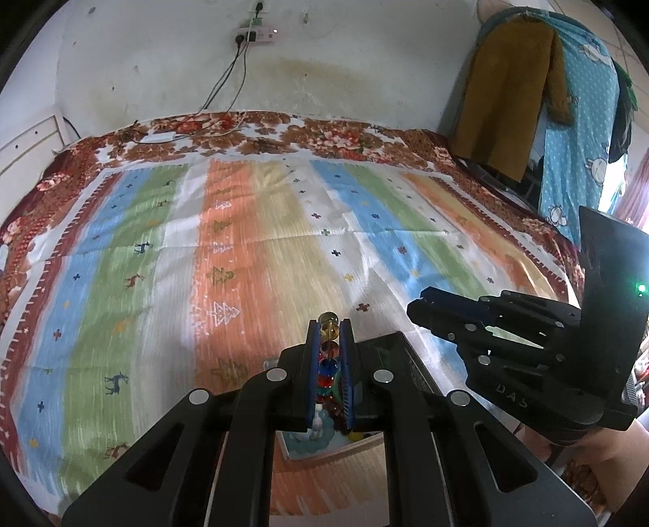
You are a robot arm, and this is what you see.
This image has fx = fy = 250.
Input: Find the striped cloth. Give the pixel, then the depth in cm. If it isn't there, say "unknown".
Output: x=283, y=243, 42.1cm
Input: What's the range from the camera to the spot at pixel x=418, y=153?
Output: 104.7cm.
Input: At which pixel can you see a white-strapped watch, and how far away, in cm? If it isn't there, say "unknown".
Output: unknown
